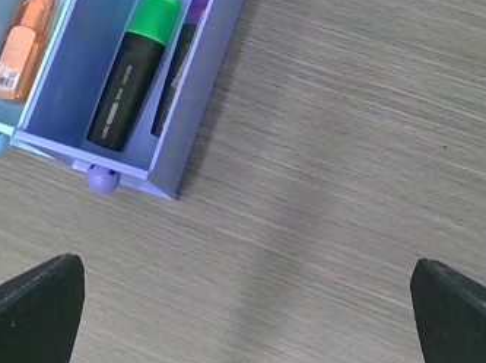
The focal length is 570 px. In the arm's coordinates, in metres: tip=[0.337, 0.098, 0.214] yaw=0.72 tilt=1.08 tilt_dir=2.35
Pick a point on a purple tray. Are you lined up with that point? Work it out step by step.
Purple tray: at (210, 21)
Spot straight below the gripper: (284, 300)
Offset right in the picture: about -0.036 m
Offset up in the picture: about 0.147 m
Picture right, in the arm's axes = (cos(yaw), sin(yaw)) = (cos(0.72), sin(0.72)) = (0.752, 0.659)
Picture up, in the arm's axes = (-sin(yaw), cos(yaw)) = (-0.659, 0.752)
Move = offset right * picture right + offset up * picture up = -0.036 * (0.752, 0.659) + 0.147 * (-0.659, 0.752) = (-0.124, 0.087) m
Goal = tip + move = (0.337, 0.098) + (-0.124, 0.087) = (0.213, 0.185) m
Distance to move = sqrt((-0.124)^2 + 0.087^2) = 0.151 m
Lined up (within 0.02 m)? 0.151 >= 0.02, so no
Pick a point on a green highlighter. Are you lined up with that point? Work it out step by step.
Green highlighter: at (137, 69)
Spot straight below the gripper: (284, 300)
Offset right in the picture: about -0.088 m
Offset up in the picture: about 0.140 m
Picture right, in the arm's axes = (cos(yaw), sin(yaw)) = (cos(0.72), sin(0.72)) = (0.752, 0.659)
Picture up, in the arm's axes = (-sin(yaw), cos(yaw)) = (-0.659, 0.752)
Move = offset right * picture right + offset up * picture up = -0.088 * (0.752, 0.659) + 0.140 * (-0.659, 0.752) = (-0.158, 0.047) m
Goal = tip + move = (0.337, 0.098) + (-0.158, 0.047) = (0.179, 0.145) m
Distance to move = sqrt((-0.158)^2 + 0.047^2) = 0.165 m
Lined up (within 0.02 m)? 0.165 >= 0.02, so no
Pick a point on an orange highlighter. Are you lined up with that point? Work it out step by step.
Orange highlighter: at (27, 38)
Spot straight below the gripper: (284, 300)
Offset right in the picture: about -0.157 m
Offset up in the picture: about 0.159 m
Picture right, in the arm's axes = (cos(yaw), sin(yaw)) = (cos(0.72), sin(0.72)) = (0.752, 0.659)
Picture up, in the arm's axes = (-sin(yaw), cos(yaw)) = (-0.659, 0.752)
Move = offset right * picture right + offset up * picture up = -0.157 * (0.752, 0.659) + 0.159 * (-0.659, 0.752) = (-0.223, 0.016) m
Goal = tip + move = (0.337, 0.098) + (-0.223, 0.016) = (0.114, 0.114) m
Distance to move = sqrt((-0.223)^2 + 0.016^2) = 0.224 m
Lined up (within 0.02 m)? 0.224 >= 0.02, so no
